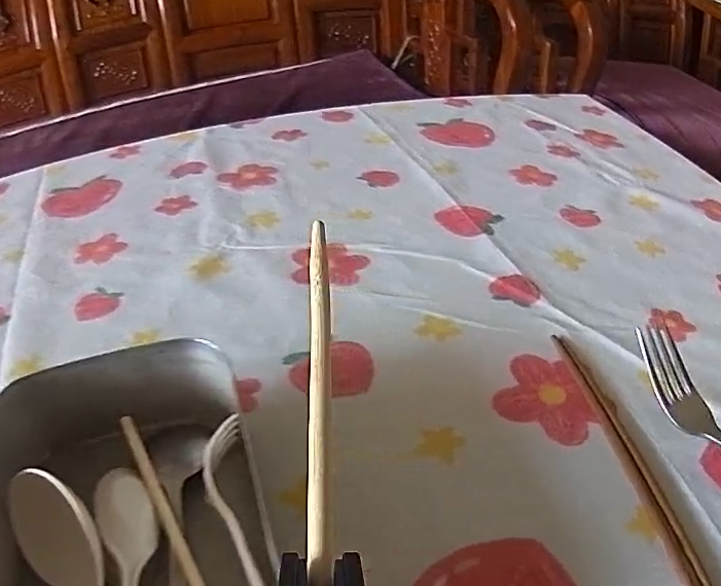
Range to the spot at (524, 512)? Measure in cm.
27.5 centimetres
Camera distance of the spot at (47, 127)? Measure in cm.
107.9 centimetres
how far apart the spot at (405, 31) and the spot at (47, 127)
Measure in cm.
71.0 centimetres
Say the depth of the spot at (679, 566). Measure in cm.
24.6 centimetres
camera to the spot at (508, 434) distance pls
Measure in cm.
31.5 centimetres
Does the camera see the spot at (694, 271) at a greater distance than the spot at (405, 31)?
no
